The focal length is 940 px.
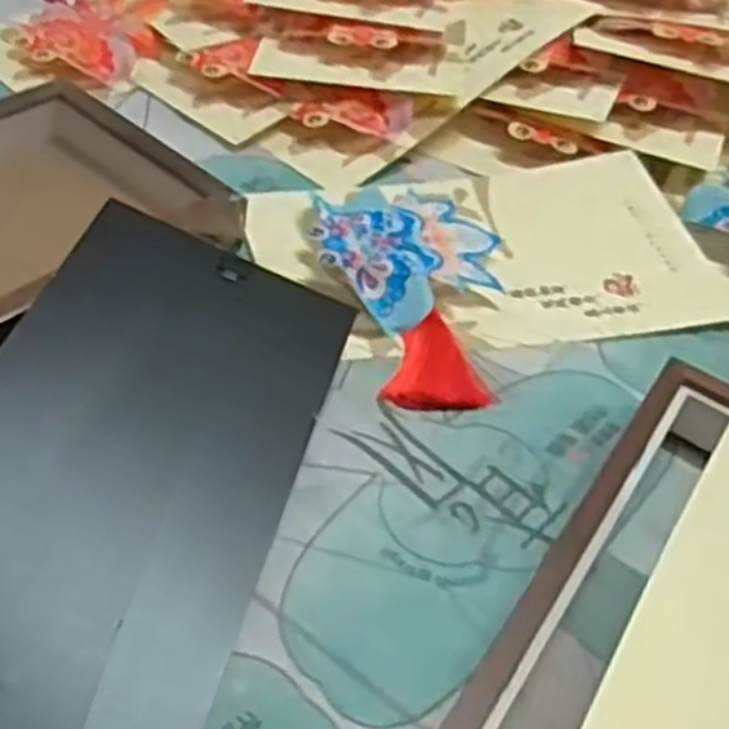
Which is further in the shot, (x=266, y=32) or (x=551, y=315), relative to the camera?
(x=266, y=32)

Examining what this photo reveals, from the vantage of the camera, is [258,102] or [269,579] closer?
[269,579]

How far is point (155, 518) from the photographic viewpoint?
467 mm

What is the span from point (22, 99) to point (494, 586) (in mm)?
472

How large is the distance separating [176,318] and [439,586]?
207 mm

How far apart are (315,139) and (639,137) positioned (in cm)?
27.1

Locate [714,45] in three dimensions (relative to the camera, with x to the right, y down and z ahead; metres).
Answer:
(0.294, -0.271, 0.829)

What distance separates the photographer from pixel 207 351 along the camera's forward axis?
21.13 inches

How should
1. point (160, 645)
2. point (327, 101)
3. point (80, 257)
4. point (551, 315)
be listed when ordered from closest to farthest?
point (160, 645) < point (80, 257) < point (551, 315) < point (327, 101)

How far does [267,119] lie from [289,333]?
10.47 inches

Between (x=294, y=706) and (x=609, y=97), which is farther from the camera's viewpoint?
(x=609, y=97)

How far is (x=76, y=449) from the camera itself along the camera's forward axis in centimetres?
46.8

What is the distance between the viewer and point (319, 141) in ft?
2.482

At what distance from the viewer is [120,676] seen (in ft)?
1.350

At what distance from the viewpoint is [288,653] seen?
0.446 metres

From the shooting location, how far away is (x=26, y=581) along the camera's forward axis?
423 millimetres

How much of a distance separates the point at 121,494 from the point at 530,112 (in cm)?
49.9

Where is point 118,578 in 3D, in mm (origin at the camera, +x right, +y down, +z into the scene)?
(-116, 100, 439)

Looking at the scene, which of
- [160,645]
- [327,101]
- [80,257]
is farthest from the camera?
[327,101]

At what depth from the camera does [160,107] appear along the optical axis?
76.6 cm

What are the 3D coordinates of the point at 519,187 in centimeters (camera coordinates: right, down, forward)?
(11.9, -13.8, 74.7)

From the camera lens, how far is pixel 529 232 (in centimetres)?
71.7

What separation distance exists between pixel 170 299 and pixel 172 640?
0.202 metres
